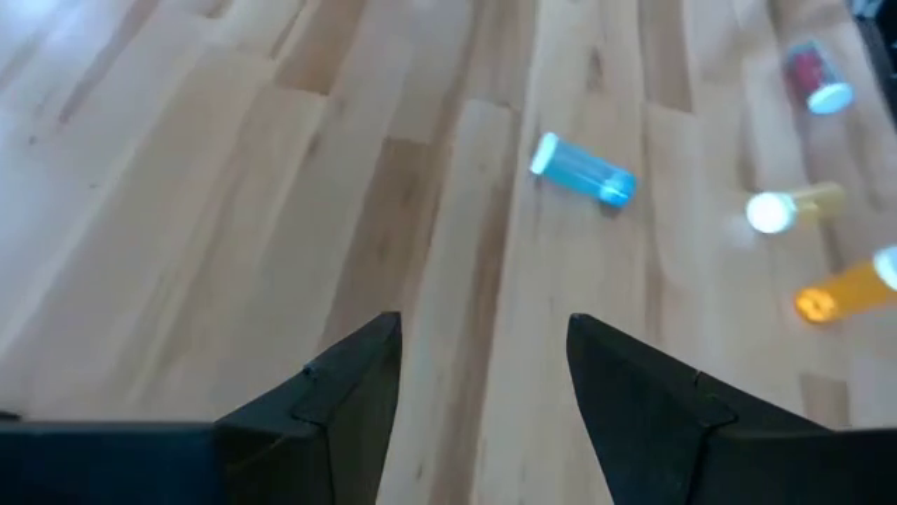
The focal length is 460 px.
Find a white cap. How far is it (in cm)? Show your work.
Position in the image: (771, 211)
Endpoints: (771, 192), (771, 233)
Apparent size = 233 - 192 = 41 px
Actual size ~ 2.7 cm
Distance from the camera = focal length * actual size / apparent size = 460 * 2.7 / 41 = 30.3 cm
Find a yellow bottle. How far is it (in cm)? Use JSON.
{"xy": [861, 289], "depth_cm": 25.1}
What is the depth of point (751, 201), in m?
0.320
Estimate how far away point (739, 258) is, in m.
0.296
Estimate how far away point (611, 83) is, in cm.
35.2
